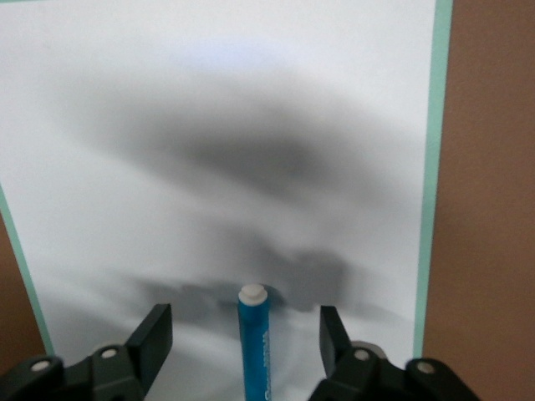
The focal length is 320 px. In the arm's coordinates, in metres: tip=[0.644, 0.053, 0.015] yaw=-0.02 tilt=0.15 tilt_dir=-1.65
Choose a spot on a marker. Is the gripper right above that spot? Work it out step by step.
Marker: at (255, 347)
Spot straight below the gripper: (248, 316)
Gap right in the image ≈ 0.003 m
Gap up in the image ≈ -0.020 m
Image right, in the arm's axes = (cos(yaw), sin(yaw)) = (cos(-0.02), sin(-0.02)) = (1.000, -0.020)
Image up, in the arm's axes = (-sin(yaw), cos(yaw)) = (0.020, 1.000)
Move = gap right · image right + gap up · image up = 0.003 · (1.000, -0.020) + (-0.020) · (0.020, 1.000) = (0.003, -0.020) m
New position = tip + move = (0.644, 0.053) + (0.003, -0.020) = (0.647, 0.033) m
Distance to move = √(0.003² + (-0.020)²) = 0.02022 m
Lined up (within 0.02 m)? 0.02022 ≥ 0.02, so no
